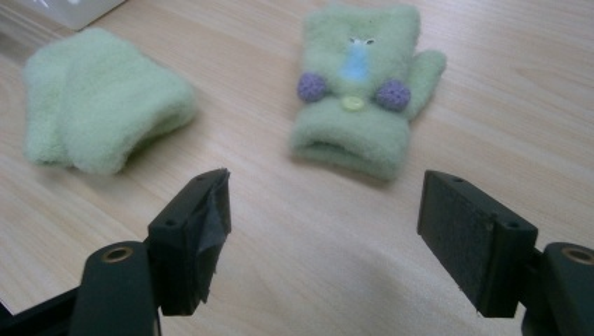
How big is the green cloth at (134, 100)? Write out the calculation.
Physical size ≈ 9.2 cm
Opposite edges: (27, 100), (194, 100)
Size in pixels = 194 - 27 = 167 px
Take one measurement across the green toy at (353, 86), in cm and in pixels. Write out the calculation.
Physical size ≈ 7.0 cm
Opposite edges: (300, 80), (429, 96)
Size in pixels = √((429 - 300)² + (96 - 80)²) = 130 px
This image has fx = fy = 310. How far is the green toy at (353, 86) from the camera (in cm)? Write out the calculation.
Depth = focal length · physical size / size in pixels = 310 · 7.0 / 130 = 16.7 cm
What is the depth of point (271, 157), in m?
0.161
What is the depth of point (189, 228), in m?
0.066
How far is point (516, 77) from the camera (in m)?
0.180
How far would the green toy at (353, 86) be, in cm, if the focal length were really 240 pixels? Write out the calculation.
Depth = focal length · physical size / size in pixels = 240 · 7.0 / 130 = 12.9 cm
